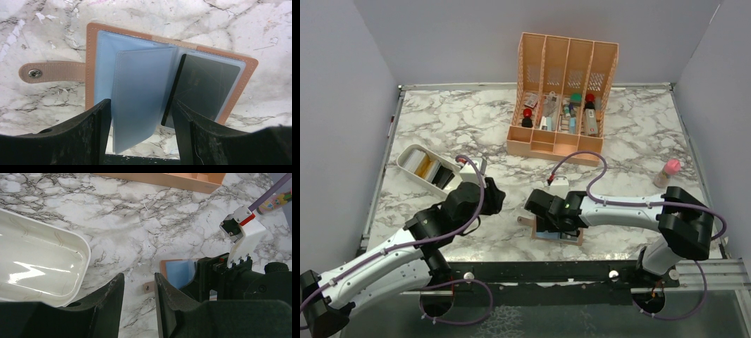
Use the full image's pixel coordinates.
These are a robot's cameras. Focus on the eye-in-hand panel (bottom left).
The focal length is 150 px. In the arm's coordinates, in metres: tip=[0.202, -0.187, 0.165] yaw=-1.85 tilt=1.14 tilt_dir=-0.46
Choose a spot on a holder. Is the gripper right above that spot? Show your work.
Holder: at (177, 272)
Going straight down, the gripper lands at: (113, 284)
Gap right in the image ≈ 0.136 m
Gap up in the image ≈ 0.026 m
Image right, in the arm's axes = (cos(yaw), sin(yaw)) = (cos(-1.85), sin(-1.85)) = (-0.276, -0.961)
Image up, in the arm's axes = (-sin(yaw), cos(yaw)) = (0.961, -0.276)
Move = gap right × image right + gap up × image up = 0.136 × (-0.276, -0.961) + 0.026 × (0.961, -0.276) = (-0.013, -0.138) m
Goal = tip + move = (0.202, -0.187) + (-0.013, -0.138) = (0.189, -0.325) m
Length of the move = √((-0.013)² + (-0.138)²) = 0.139 m
Lined up (within 0.02 m)? 0.139 ≥ 0.02, so no
